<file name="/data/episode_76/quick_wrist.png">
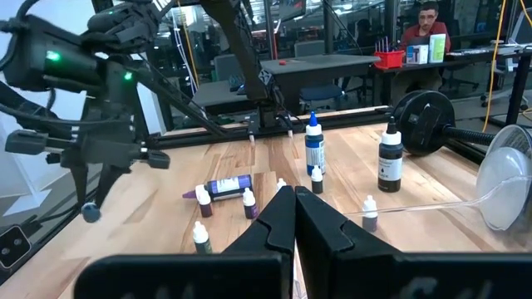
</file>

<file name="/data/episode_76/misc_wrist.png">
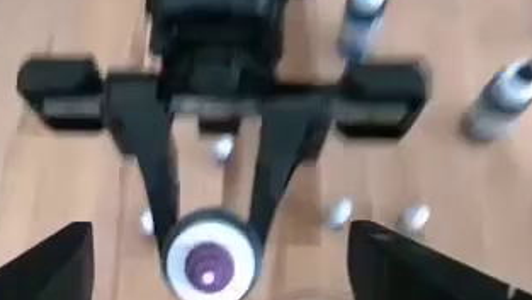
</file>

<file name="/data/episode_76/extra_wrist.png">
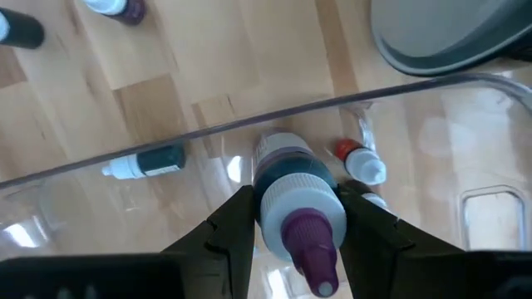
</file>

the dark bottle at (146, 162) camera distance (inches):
6.3
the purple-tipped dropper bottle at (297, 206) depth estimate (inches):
3.4
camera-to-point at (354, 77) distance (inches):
6.9
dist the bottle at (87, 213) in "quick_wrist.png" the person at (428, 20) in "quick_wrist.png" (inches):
116.3
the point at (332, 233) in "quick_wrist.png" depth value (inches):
2.7
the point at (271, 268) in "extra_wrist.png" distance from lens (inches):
8.2
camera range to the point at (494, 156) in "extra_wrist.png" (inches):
7.6
